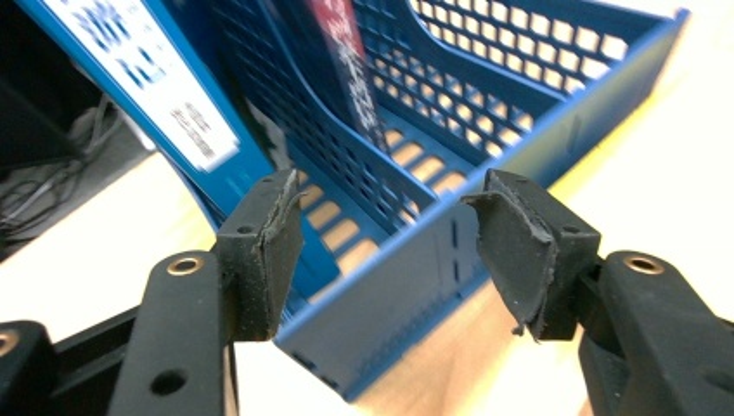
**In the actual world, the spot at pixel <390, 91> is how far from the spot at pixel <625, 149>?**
7.1 in.

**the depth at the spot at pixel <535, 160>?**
6.9 in.

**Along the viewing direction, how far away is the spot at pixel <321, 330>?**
5.7 in.

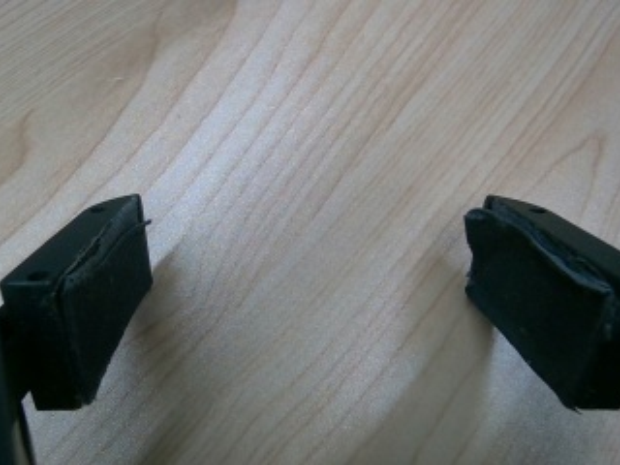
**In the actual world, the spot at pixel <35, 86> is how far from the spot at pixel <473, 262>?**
5.2 in.

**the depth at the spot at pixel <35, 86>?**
4.8 in.

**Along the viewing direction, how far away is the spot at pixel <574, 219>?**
4.5 in.

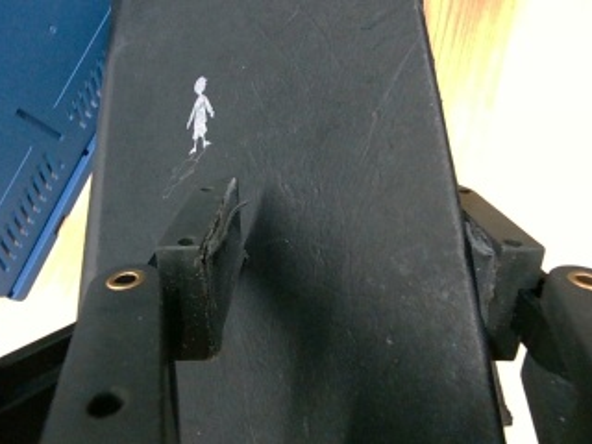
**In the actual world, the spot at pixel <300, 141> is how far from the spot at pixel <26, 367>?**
3.9 in.

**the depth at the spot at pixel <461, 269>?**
3.6 in.

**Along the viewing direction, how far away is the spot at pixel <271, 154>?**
5.6 in.

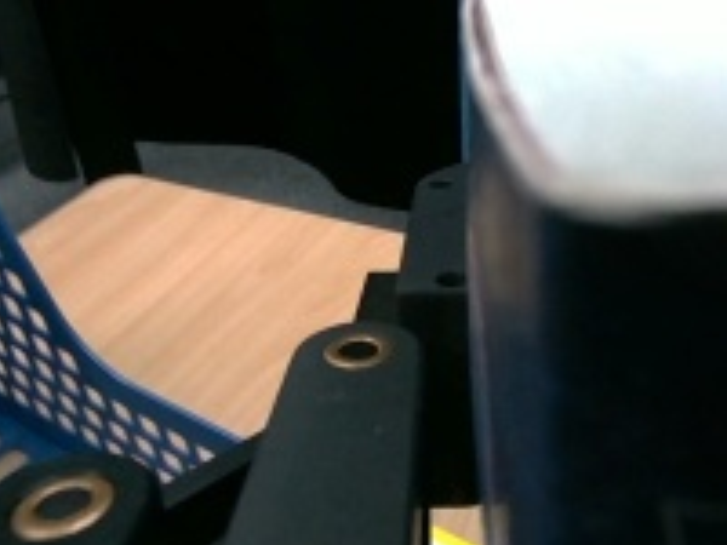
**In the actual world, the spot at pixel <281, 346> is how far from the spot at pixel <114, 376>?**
6.0 in.

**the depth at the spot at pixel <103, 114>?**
60.9 in.

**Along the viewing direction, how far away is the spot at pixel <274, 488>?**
2.5 in.

